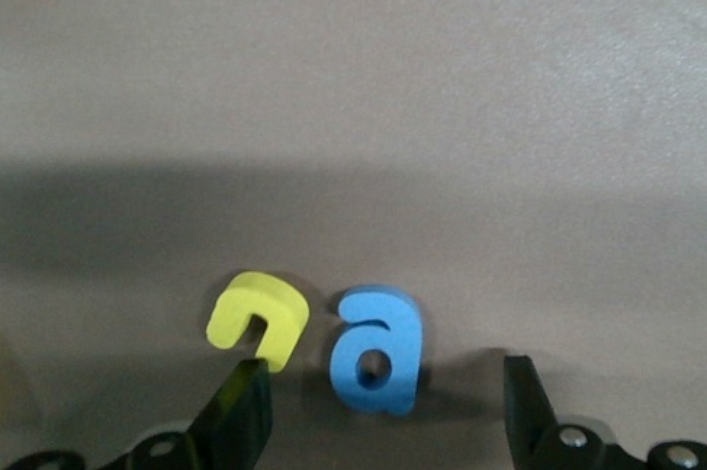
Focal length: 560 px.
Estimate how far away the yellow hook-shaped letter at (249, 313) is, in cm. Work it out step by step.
True span ~ 2.4 cm
Edges: (217, 299), (299, 336)
Span in the image = sqrt((299 - 217)**2 + (336 - 299)**2) = 90 px
Depth = focal length * true span / span in the image = 560 * 2.4 / 90 = 14.9 cm
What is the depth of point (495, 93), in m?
0.155
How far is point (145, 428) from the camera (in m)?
0.160
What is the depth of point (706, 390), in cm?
15.8
